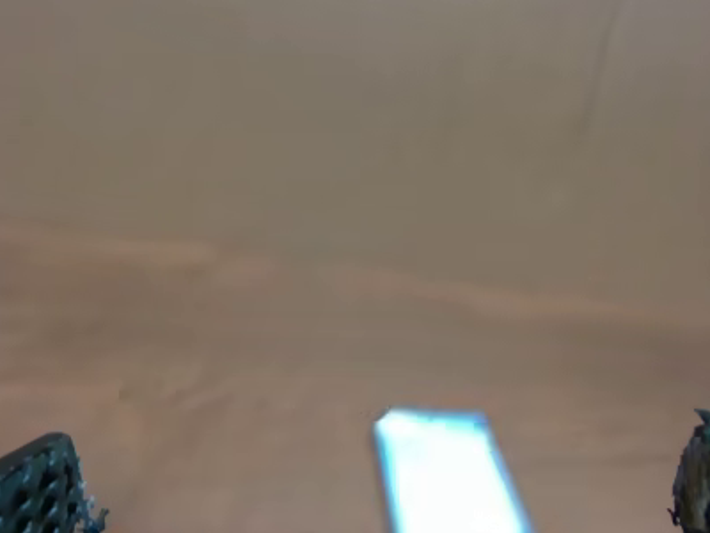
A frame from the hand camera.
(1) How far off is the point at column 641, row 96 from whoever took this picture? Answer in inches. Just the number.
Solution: 23.6
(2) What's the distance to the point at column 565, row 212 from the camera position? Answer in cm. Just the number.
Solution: 64.2
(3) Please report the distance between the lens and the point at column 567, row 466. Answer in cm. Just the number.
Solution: 39.6
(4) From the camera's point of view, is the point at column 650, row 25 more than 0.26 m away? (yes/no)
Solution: yes
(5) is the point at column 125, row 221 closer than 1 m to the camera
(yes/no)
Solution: yes
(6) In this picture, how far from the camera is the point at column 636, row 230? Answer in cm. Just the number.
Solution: 66.0
